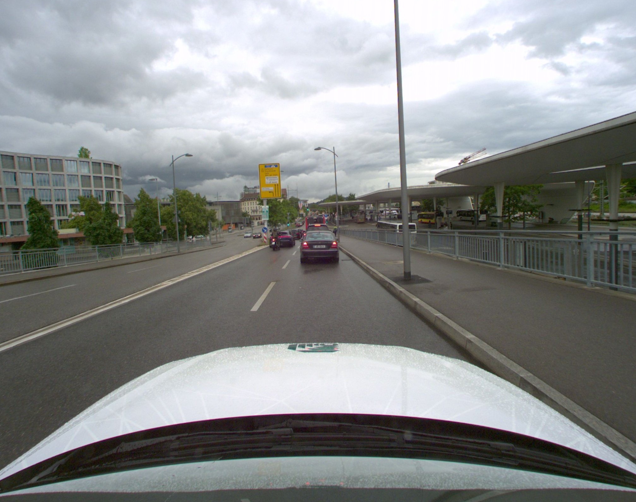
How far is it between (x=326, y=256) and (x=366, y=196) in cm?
4561

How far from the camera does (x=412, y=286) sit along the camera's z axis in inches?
273

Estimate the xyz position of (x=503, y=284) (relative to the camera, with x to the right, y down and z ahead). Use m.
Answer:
(3.67, 0.65, 6.28)

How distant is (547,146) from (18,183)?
93.2m

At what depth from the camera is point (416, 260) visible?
10909mm

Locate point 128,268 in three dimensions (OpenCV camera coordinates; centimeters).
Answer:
(-958, 84, 1527)

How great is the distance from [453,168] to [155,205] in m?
58.3

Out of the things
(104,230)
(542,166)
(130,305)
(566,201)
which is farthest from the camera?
(566,201)

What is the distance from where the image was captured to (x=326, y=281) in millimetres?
8599

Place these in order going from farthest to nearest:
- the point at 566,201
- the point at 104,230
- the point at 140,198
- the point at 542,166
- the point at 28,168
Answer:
the point at 28,168 → the point at 140,198 → the point at 566,201 → the point at 104,230 → the point at 542,166

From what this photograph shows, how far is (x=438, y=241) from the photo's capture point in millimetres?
12094

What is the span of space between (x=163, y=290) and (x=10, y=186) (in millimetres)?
85924

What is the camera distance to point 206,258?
743 inches

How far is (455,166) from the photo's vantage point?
21.1 meters

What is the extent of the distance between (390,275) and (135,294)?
6.53 metres

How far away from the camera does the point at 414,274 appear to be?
8185 millimetres

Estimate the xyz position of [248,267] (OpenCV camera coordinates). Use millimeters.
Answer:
(-2770, 619, 12207)

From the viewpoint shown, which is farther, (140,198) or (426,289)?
(140,198)

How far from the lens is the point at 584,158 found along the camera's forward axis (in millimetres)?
13632

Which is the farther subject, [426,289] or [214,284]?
[214,284]

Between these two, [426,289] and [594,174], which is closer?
[426,289]

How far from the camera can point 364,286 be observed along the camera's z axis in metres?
7.88

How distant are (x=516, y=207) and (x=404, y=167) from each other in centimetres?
3819
